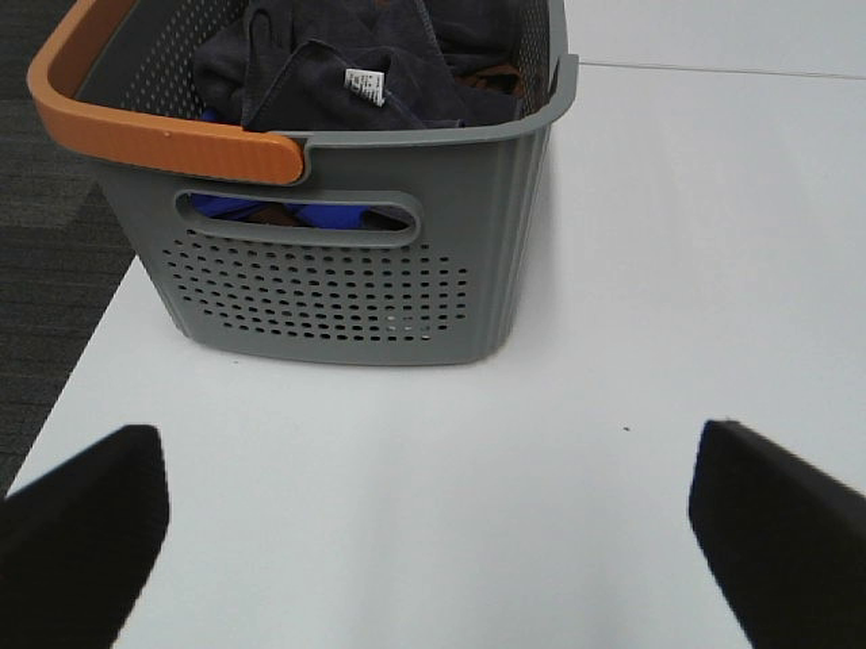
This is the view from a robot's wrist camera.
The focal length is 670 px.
In order to align with the orange handle at (149, 129), should the arm translate left or right?
Answer:
left
Gripper pointing at the grey perforated basket at (340, 291) with under 0.03m of offset from its axis?
Answer:
No.
How far must the jaws travel forward to reach the level of the orange handle at (149, 129) in metres? Round it.
Answer:
0.19
Find the gripper-frame vertical offset from the pointing axis to the orange handle at (149, 129). In metres, please. Round it. Positive means up.
Answer:
0.04
